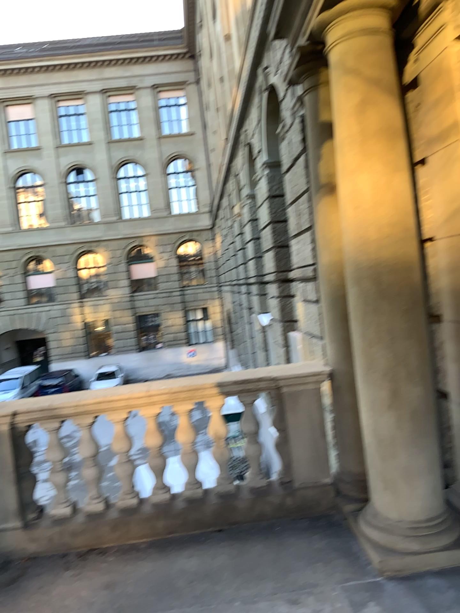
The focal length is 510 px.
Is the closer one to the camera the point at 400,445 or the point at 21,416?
the point at 400,445

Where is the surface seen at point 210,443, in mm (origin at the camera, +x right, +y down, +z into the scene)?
(-126, 993, 3521)

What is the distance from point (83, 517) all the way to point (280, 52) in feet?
11.9

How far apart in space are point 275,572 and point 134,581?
32.0 inches

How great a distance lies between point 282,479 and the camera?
352 centimetres

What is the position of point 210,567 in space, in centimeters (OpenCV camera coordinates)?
(-11, 157, 298)

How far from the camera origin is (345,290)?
123 inches

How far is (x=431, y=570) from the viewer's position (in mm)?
2701

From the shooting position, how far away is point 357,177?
9.15 ft

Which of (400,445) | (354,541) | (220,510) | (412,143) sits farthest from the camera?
(220,510)

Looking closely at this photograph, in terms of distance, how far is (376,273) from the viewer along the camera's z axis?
276 centimetres

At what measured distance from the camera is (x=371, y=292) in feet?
9.09

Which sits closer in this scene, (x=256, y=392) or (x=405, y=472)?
(x=405, y=472)

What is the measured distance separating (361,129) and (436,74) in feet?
1.89

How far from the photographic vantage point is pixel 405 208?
9.20 feet

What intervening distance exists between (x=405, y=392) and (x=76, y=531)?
7.66 feet

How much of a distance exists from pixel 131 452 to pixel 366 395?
65.8 inches

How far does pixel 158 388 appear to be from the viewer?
3.48 metres

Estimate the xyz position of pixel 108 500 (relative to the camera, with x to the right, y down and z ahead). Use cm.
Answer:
(-83, 138, 350)

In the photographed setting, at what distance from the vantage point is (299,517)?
342 cm

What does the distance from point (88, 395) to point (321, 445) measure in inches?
64.6

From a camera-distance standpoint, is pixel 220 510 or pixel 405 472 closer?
pixel 405 472

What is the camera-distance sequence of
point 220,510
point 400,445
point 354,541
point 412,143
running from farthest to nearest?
point 220,510, point 412,143, point 354,541, point 400,445
